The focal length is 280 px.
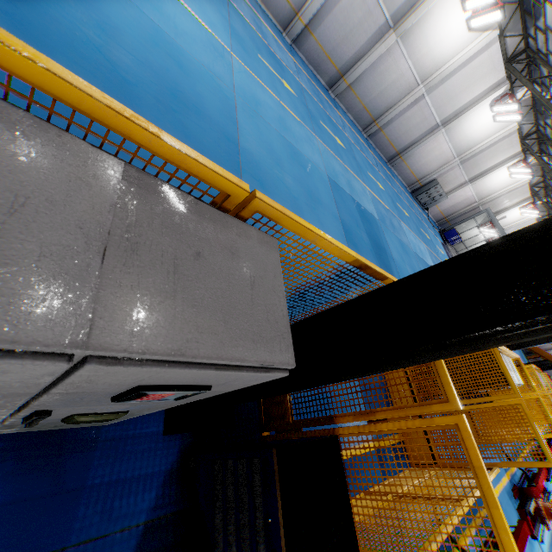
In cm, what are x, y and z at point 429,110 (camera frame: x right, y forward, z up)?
(1025, 1838, 1100)

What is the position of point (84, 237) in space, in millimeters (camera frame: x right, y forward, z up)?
(-473, 680, 95)

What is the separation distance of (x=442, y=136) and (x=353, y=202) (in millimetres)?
15438

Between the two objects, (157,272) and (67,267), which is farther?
(157,272)

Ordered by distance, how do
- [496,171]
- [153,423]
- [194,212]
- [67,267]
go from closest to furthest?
[67,267]
[194,212]
[153,423]
[496,171]

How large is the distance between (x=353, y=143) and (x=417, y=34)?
6289 mm

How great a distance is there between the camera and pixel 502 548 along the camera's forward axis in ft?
5.78

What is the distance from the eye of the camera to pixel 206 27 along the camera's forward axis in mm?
7398

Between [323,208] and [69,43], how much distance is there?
19.9 ft

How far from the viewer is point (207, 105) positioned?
5730 millimetres

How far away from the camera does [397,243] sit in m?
12.9

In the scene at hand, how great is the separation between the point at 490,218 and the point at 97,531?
112ft

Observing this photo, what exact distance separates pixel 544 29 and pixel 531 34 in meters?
1.79

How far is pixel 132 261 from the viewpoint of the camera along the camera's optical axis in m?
0.74

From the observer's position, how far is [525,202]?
28.0 meters

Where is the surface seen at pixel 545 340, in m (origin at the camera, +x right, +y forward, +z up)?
(11.62, 11.90, -2.77)

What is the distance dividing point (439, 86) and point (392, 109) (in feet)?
9.43

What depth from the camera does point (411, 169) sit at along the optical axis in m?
22.7

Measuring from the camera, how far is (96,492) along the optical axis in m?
2.13

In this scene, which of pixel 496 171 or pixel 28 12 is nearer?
pixel 28 12

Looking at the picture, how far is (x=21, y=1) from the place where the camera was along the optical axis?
350cm

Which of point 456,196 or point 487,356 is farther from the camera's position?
point 456,196

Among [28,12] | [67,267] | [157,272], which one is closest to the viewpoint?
[67,267]
